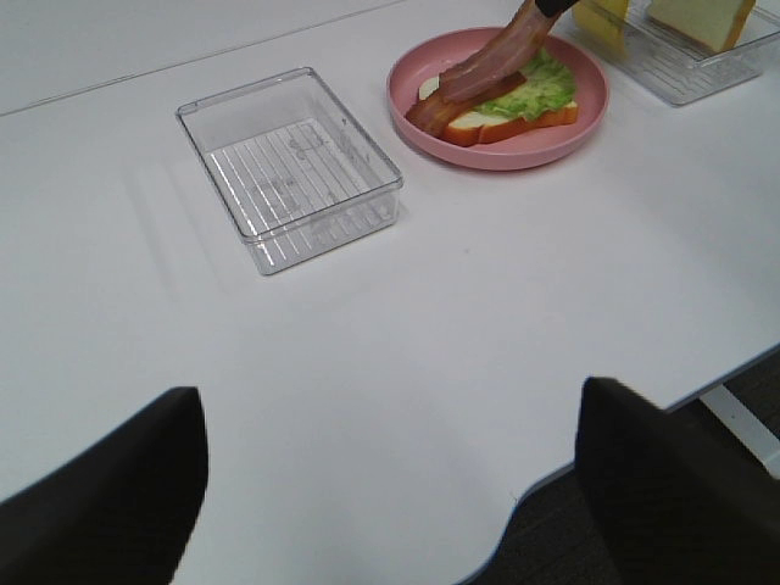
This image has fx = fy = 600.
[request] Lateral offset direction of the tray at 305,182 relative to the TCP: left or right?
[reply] Left.
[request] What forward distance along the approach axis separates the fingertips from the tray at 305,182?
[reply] 0.430m.
